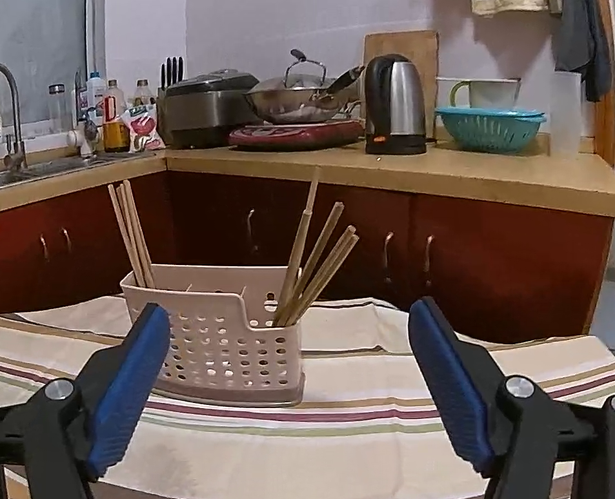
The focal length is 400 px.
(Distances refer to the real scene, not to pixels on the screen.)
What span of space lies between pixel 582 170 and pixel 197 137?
3.425ft

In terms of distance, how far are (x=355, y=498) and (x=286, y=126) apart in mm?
897

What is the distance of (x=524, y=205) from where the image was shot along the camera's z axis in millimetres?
580

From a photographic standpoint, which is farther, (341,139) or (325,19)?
(325,19)

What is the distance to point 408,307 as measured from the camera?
75.9 centimetres

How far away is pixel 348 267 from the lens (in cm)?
81.1

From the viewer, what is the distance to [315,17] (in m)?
1.24

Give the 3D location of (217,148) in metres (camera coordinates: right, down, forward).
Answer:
(-0.267, -0.298, 1.131)

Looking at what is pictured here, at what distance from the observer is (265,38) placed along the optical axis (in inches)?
54.49

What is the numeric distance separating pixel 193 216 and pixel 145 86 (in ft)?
2.02

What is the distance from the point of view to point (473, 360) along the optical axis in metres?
0.09

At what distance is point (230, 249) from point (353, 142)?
46.2cm

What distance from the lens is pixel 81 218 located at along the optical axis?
86.6 centimetres

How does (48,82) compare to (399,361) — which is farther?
(48,82)

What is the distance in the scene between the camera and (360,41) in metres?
1.19

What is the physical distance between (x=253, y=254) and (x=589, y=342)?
2.491 ft

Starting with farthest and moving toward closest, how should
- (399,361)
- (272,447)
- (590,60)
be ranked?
(590,60), (399,361), (272,447)

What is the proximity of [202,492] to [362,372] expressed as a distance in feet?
0.77

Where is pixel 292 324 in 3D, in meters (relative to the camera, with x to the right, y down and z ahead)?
(-0.014, 0.073, 0.378)

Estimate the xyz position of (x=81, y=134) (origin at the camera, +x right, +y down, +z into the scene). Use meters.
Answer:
(-0.816, -0.400, 1.218)

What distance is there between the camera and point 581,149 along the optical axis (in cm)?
89.0

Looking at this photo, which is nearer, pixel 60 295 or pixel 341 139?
pixel 60 295

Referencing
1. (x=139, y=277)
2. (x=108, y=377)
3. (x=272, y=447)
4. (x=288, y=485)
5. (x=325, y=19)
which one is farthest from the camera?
(x=325, y=19)
